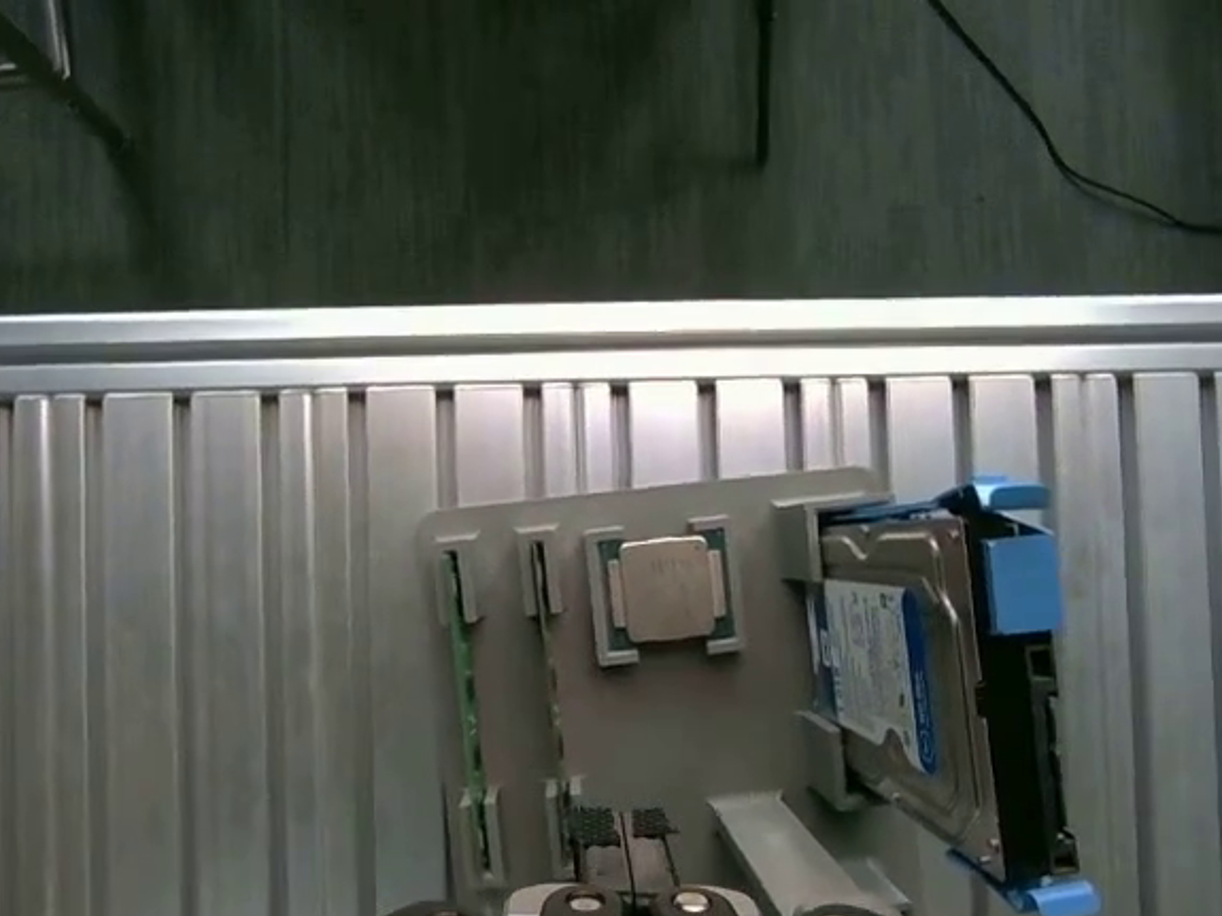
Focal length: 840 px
Could you tell me whether the square silver processor near 668,579 would fit into a gap 10 centimetres wide? Return a boolean.
True
How far does the square silver processor near 668,579 lie from the point of view of this shot?
36.0 centimetres
